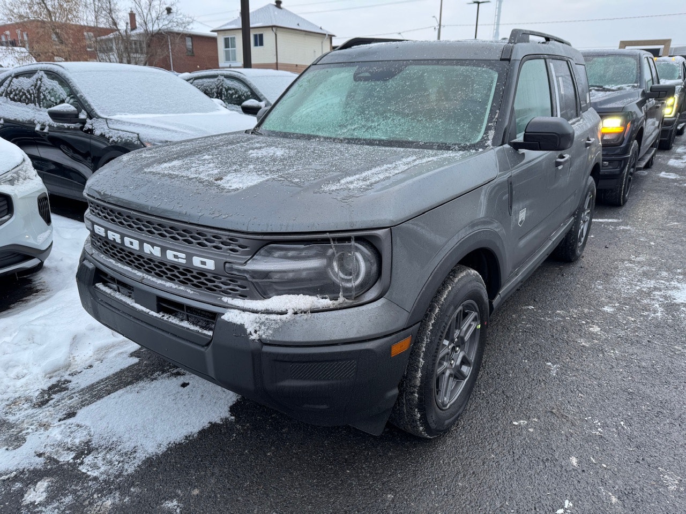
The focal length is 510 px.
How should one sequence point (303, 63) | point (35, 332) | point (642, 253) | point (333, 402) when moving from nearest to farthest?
point (333, 402) < point (35, 332) < point (642, 253) < point (303, 63)

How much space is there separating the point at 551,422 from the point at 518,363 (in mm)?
592

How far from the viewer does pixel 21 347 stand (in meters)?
3.09

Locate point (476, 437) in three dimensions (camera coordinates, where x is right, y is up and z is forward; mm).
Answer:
(651, -884, 2494)

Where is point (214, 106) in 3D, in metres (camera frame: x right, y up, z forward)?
(-1.65, 1.93, 6.54)

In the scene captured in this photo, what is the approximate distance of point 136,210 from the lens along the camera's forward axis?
209cm

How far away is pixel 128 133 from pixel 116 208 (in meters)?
3.25

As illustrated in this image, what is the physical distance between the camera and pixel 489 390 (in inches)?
113

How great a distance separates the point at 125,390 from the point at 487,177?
2.22 metres

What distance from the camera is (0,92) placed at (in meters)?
6.34

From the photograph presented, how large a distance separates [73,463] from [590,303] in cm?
366

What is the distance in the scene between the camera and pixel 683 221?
634 centimetres

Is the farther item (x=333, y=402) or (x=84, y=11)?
(x=84, y=11)

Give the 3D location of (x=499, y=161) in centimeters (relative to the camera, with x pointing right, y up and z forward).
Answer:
(78, 48, 255)

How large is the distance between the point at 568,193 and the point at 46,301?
397 cm

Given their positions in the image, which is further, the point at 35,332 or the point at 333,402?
the point at 35,332

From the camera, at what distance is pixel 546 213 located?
3.36 meters

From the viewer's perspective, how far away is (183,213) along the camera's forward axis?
1916 mm

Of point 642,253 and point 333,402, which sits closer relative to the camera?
point 333,402

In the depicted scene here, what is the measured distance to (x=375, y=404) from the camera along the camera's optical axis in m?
1.94

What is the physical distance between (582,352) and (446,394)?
1.36m

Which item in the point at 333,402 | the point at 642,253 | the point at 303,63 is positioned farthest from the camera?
the point at 303,63

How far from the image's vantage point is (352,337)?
1781 millimetres
